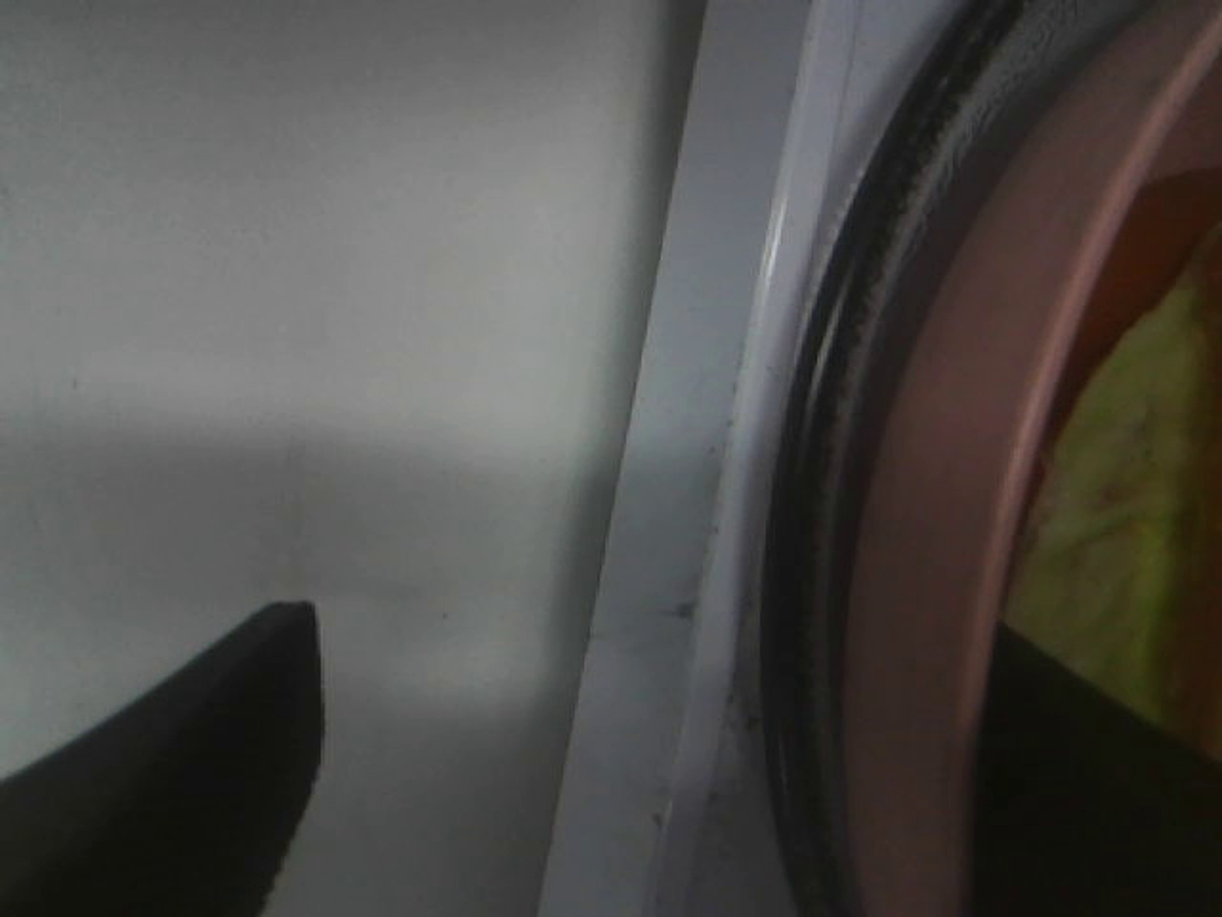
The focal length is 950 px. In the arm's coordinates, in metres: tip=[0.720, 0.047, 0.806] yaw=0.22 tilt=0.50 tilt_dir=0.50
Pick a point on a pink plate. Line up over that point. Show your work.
Pink plate: pixel (955, 478)
Where the gripper would land: (461, 536)
Error right in the picture ≈ 0.034 m
Error up in the picture ≈ 0.026 m
Picture right, in the arm's axes = (cos(yaw), sin(yaw)) = (cos(0.22), sin(0.22)) = (0.976, 0.218)
Picture up, in the arm's axes = (-sin(yaw), cos(yaw)) = (-0.218, 0.976)
Move = error right · picture right + error up · picture up = 0.034 · (0.976, 0.218) + 0.026 · (-0.218, 0.976) = (0.028, 0.033) m
Target = tip + move = (0.720, 0.047) + (0.028, 0.033) = (0.748, 0.080) m
Length of the move = √(0.028² + 0.033²) = 0.043 m
Lined up already (within 0.02 m)? 0.043 ≥ 0.02, so no
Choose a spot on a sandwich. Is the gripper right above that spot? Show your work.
Sandwich: pixel (1125, 478)
Where the gripper would land: (461, 536)
Error right in the picture ≈ 0.070 m
Error up in the picture ≈ 0.021 m
Picture right, in the arm's axes = (cos(yaw), sin(yaw)) = (cos(0.22), sin(0.22)) = (0.976, 0.218)
Picture up, in the arm's axes = (-sin(yaw), cos(yaw)) = (-0.218, 0.976)
Move = error right · picture right + error up · picture up = 0.070 · (0.976, 0.218) + 0.021 · (-0.218, 0.976) = (0.064, 0.036) m
Target = tip + move = (0.720, 0.047) + (0.064, 0.036) = (0.784, 0.083) m
Length of the move = √(0.064² + 0.036²) = 0.073 m
Lined up (within 0.02 m)? 0.073 ≥ 0.02, so no
